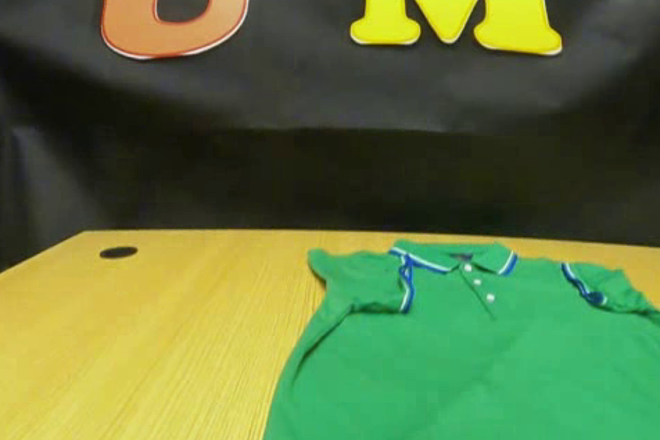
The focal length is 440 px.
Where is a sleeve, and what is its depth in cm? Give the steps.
Pixel: (362, 275)
Endpoints: (322, 280), (408, 282)
Span in pixels = sqrt((408 - 322)**2 + (282 - 280)**2) = 86 px
Physical span ~ 8.9 cm
Depth = focal length * physical span / span in pixels = 440 * 8.9 / 86 = 45.5 cm
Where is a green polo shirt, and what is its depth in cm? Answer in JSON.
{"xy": [498, 389], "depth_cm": 27.6}
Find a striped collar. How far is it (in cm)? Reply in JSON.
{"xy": [436, 257], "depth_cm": 50.6}
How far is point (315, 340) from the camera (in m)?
0.34
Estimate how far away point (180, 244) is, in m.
0.61
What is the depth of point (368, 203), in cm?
69.3
